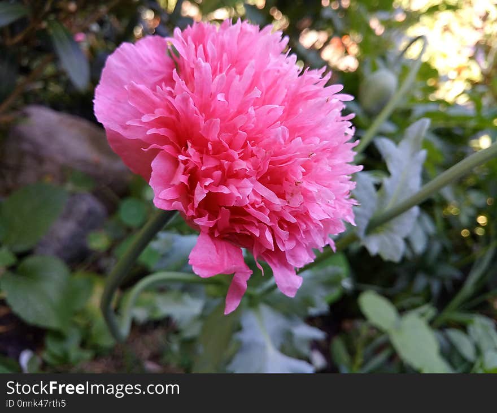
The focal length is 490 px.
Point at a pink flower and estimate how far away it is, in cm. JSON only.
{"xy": [232, 145], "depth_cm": 15.8}
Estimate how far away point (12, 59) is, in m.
0.290
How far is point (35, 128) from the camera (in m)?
0.392
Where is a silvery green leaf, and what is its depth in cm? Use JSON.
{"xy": [392, 193], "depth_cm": 21.6}
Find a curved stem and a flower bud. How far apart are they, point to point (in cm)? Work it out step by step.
Curved stem: pixel (127, 266), depth ~ 19.0 cm
Flower bud: pixel (377, 90), depth ~ 33.0 cm
Gap in the image plane ~ 16.9 cm
Depth gap = 33.0 - 19.0 = 14.0 cm
Distance = sqrt(gap in the image plane**2 + depth gap**2) = sqrt(16.9**2 + 14.0**2) = 21.9 cm
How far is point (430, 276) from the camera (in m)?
0.410
